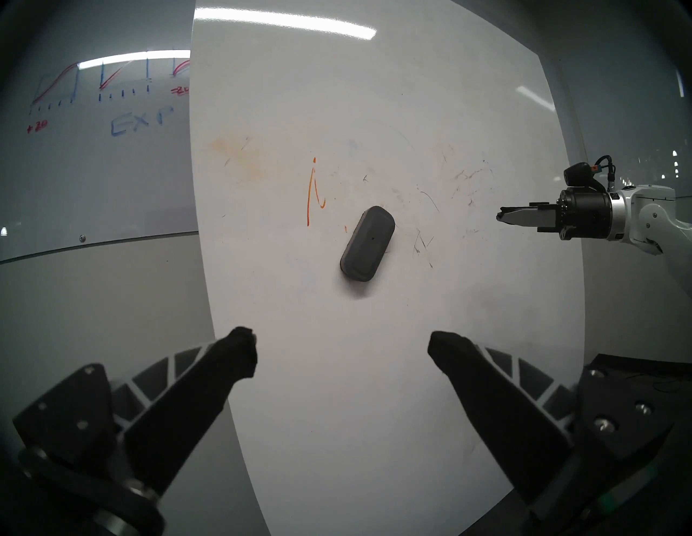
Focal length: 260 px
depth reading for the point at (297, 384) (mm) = 377
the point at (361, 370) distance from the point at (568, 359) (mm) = 835
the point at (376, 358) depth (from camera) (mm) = 442
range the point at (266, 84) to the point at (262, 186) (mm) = 162
